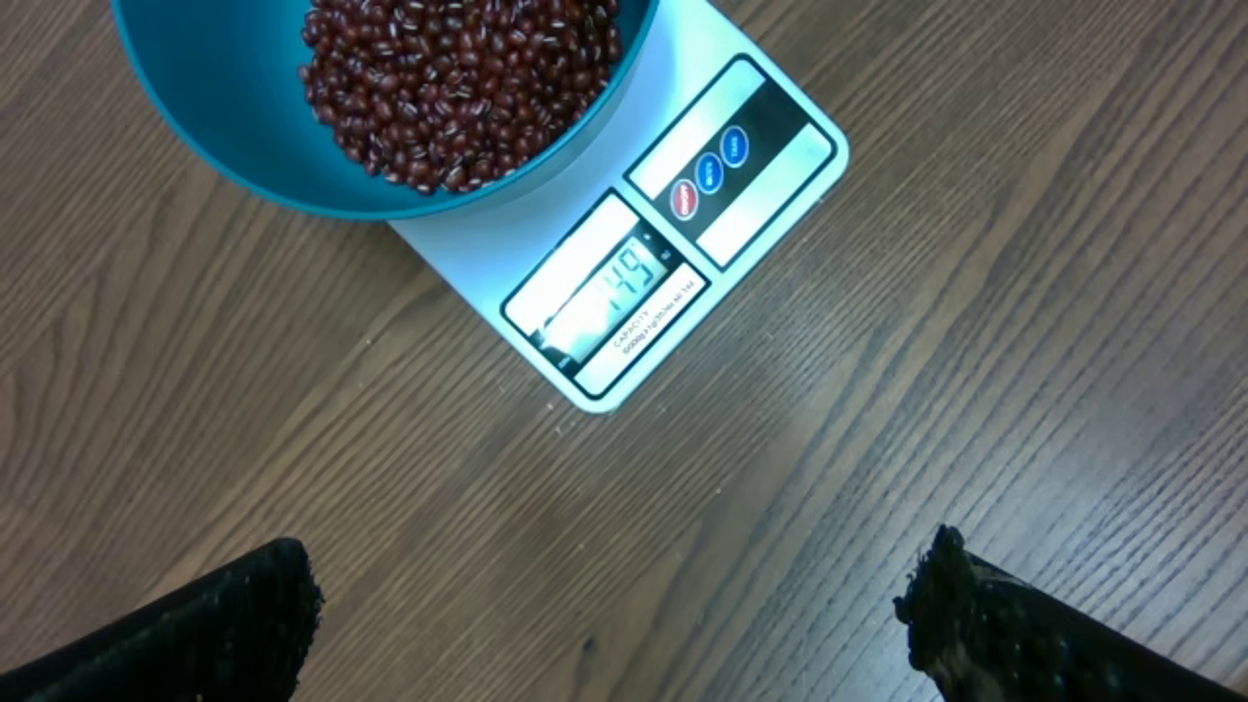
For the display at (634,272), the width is 2.0 centimetres.
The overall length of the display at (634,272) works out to 5.3 centimetres.
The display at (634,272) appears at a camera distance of 25.4 centimetres.
